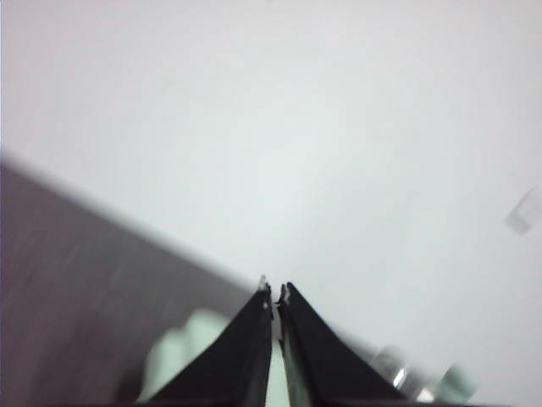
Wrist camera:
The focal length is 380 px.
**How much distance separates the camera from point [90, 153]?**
26.2 inches

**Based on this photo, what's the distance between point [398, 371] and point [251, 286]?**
17.3 inches

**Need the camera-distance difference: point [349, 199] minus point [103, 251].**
10.4 inches

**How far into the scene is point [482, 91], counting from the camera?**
32.7 inches

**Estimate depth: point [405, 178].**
34.0 inches

